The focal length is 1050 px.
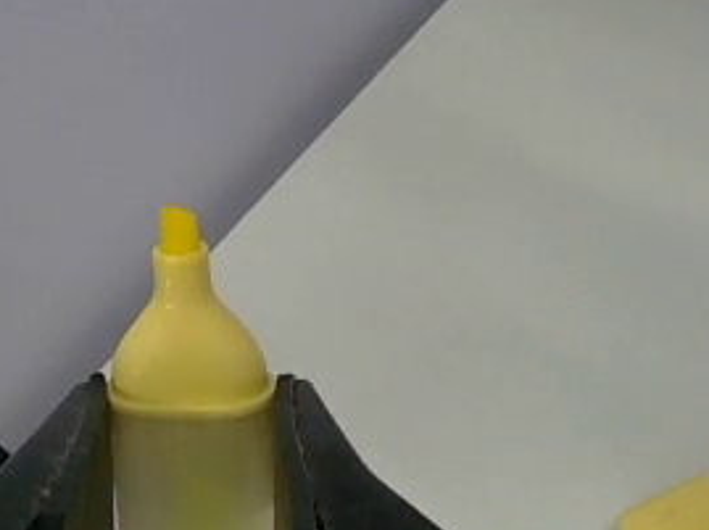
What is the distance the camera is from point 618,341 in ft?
1.51

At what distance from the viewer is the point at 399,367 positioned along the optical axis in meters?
0.51

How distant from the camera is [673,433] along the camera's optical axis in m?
0.42

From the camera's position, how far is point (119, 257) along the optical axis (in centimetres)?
62.2

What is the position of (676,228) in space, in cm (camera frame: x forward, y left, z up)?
(47.9, -14.1, 1.6)

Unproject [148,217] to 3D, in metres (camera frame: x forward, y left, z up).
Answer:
(0.623, 0.125, 0.029)

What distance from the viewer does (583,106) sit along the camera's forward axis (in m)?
0.55

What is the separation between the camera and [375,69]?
675 mm

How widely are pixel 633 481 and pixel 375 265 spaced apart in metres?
0.19

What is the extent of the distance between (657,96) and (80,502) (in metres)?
0.47

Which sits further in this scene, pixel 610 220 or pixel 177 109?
pixel 177 109

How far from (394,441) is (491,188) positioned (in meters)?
0.14

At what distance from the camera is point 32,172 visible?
0.57 metres

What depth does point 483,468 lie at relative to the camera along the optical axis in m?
0.45

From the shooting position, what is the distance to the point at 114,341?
645mm

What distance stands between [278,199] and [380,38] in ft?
0.41

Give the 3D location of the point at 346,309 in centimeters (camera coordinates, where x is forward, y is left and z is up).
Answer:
(54.5, 0.5, -2.3)

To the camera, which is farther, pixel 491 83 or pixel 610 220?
pixel 491 83

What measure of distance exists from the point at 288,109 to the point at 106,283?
0.509 ft

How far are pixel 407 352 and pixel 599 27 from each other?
0.21m
